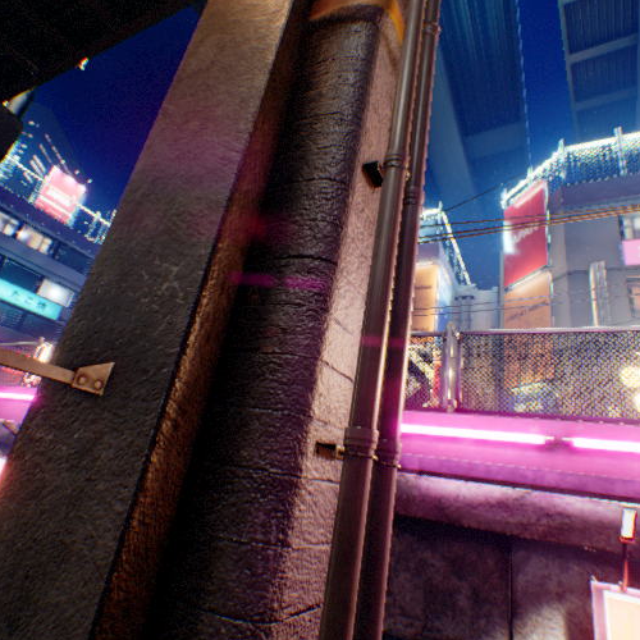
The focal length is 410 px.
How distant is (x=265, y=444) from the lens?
2.75 metres

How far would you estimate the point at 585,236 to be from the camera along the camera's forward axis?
15.3 m

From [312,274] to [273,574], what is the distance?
2.03m

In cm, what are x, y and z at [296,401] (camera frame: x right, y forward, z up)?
(-16, 285, -56)

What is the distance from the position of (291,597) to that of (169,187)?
347 centimetres

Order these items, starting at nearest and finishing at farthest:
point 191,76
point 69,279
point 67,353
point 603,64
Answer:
point 67,353
point 191,76
point 603,64
point 69,279

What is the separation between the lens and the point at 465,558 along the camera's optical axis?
12.6ft

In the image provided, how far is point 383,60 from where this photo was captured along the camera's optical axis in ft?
14.6

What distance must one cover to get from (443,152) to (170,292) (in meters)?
31.6

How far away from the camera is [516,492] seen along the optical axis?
3725 millimetres

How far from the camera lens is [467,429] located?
4460 millimetres

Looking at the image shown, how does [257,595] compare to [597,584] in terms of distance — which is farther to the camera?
[597,584]

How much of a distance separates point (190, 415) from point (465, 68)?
99.4 ft

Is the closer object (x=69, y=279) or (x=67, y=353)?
(x=67, y=353)

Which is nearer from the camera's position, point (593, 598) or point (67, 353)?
point (593, 598)

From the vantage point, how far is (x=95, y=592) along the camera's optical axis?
7.88 ft

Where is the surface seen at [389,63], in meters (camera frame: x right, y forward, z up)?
(0.81, 4.64, 2.96)

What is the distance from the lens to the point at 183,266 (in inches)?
129

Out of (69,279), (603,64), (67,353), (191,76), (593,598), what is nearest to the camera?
(593,598)

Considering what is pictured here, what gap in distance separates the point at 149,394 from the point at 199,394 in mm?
336

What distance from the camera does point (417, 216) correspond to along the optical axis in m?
4.10

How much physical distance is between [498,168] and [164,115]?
1351 inches

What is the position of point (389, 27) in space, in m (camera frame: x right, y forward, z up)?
(0.78, 4.46, 3.24)
